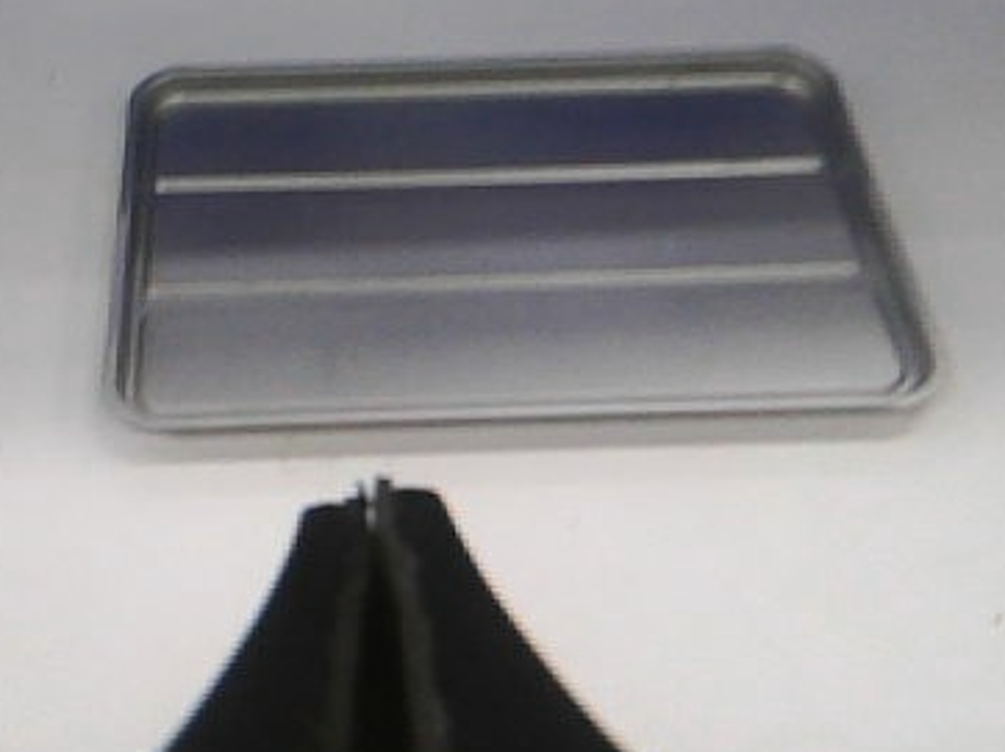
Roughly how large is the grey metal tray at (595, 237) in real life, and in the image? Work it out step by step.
Actual span ≈ 23.6 cm
Edges: (119, 251), (885, 229)
Apparent span = √((885 − 119)² + (251 − 229)²) = 766 px
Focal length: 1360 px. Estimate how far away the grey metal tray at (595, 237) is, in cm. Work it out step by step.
Depth = focal length × actual span ÷ apparent span = 1360 × 23.6 ÷ 766 = 41.9 cm
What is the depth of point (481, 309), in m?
0.41
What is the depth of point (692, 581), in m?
0.35
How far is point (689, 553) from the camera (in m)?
0.36
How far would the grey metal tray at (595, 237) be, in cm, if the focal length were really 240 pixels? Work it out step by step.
Depth = focal length × actual span ÷ apparent span = 240 × 23.6 ÷ 766 = 7.4 cm
